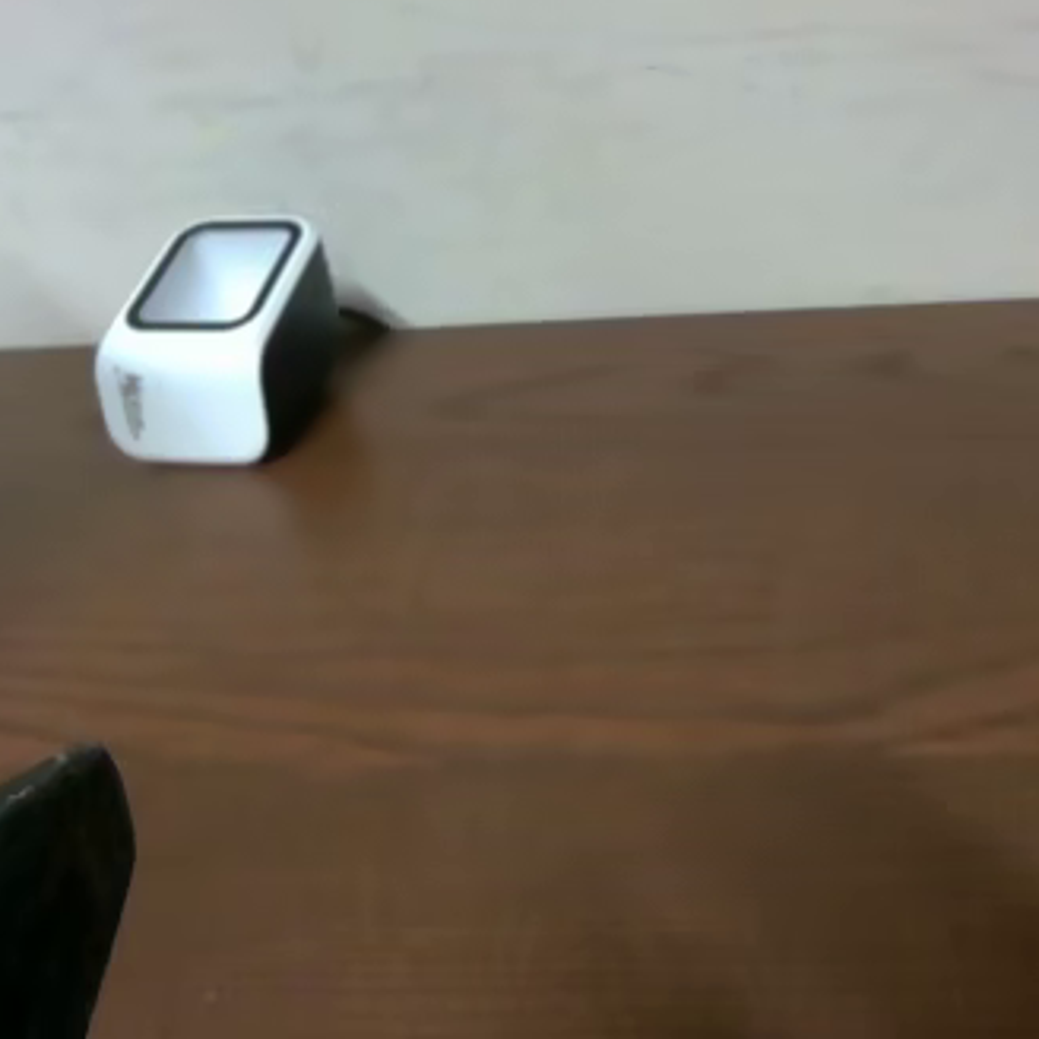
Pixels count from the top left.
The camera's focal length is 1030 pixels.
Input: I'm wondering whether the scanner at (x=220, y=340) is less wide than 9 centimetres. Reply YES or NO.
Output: NO
